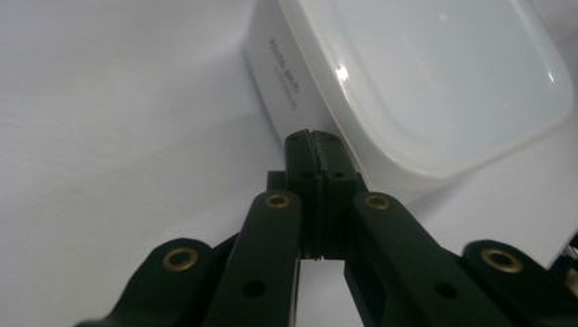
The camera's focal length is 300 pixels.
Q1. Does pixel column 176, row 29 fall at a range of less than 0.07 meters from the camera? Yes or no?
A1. No.

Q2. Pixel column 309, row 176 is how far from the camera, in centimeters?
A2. 8.6 centimeters.

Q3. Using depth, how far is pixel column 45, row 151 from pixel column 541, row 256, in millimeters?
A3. 269 millimeters.

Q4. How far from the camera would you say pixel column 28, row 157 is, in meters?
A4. 0.107 meters.

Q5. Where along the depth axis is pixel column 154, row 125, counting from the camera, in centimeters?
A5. 12.6 centimeters.

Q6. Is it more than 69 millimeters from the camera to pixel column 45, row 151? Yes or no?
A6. Yes.

